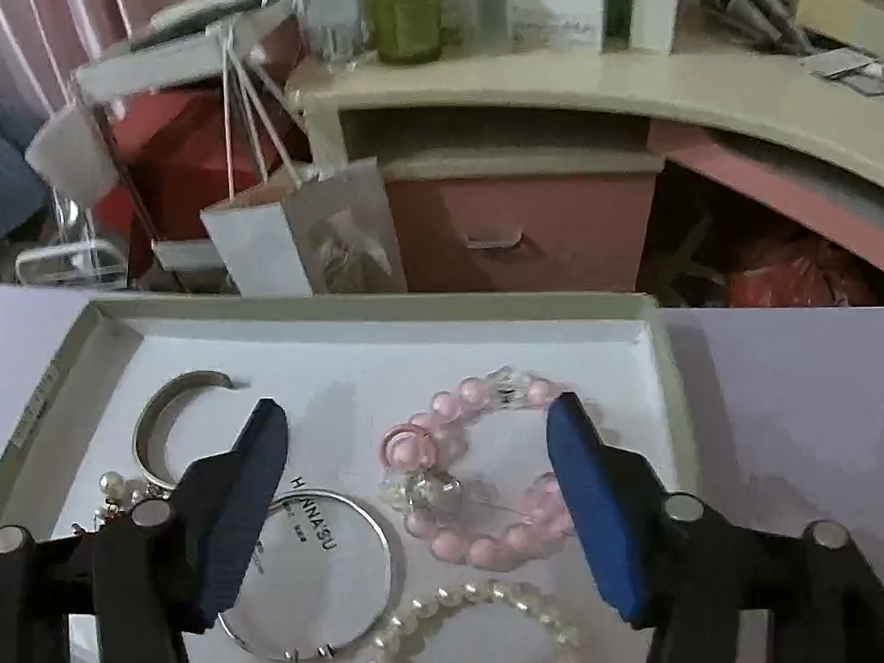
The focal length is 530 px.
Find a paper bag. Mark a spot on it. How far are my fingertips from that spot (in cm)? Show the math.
Where the fingertips would meet: at (423, 418), depth ≈ 12.9 cm
Paper bag: at (321, 235), depth ≈ 54.3 cm
Forward = object depth - fingertip depth = 54.3 - 12.9 = 41.4 cm
Right of the fingertips ≈ -10.2 cm
Down from the fingertips ≈ -7.5 cm
Straight-line distance = √(forward² + right² + down²) = √(41.4² + (-10.2)² + (-7.5)²) = 43.3 cm
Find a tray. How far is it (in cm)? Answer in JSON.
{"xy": [355, 367], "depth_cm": 24.0}
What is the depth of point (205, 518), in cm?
7.6
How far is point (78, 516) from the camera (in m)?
0.191
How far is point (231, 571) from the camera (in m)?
0.075
